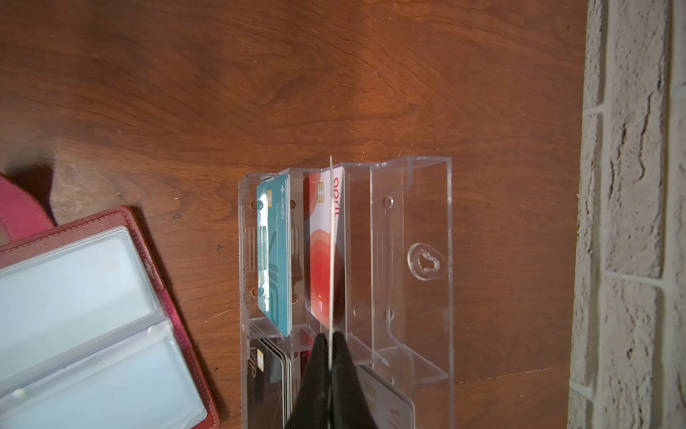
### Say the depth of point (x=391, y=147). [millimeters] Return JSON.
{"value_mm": 220}

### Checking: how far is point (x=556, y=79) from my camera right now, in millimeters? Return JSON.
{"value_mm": 288}

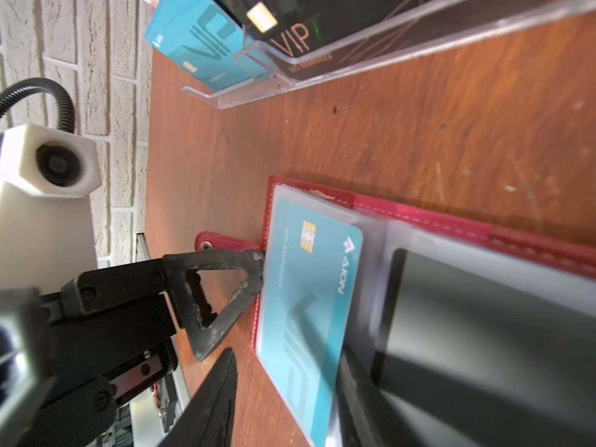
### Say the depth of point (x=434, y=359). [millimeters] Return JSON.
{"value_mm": 69}

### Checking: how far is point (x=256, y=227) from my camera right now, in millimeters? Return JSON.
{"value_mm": 159}

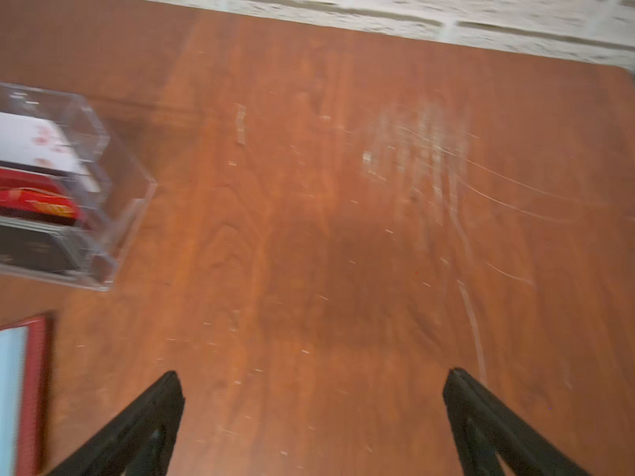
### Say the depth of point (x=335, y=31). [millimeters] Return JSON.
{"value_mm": 365}

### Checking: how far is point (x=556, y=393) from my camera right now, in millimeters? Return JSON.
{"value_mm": 216}

